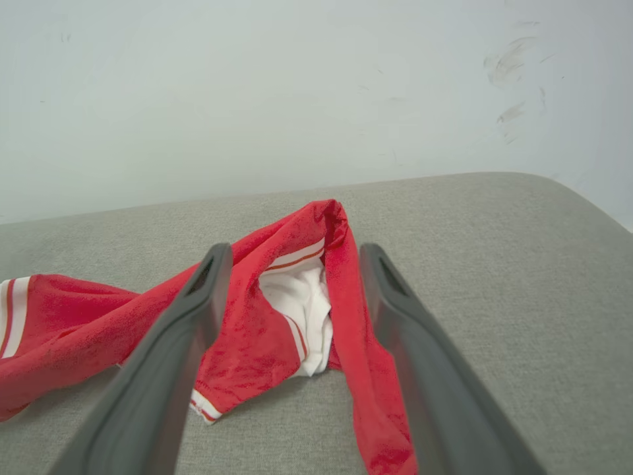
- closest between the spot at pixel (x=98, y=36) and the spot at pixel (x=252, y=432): The spot at pixel (x=252, y=432).
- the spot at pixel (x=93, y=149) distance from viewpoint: 24.1 inches.
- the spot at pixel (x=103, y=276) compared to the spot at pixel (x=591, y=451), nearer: The spot at pixel (x=591, y=451).
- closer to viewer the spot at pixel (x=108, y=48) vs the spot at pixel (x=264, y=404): The spot at pixel (x=264, y=404).
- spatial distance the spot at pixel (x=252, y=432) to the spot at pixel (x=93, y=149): 25.8 inches.
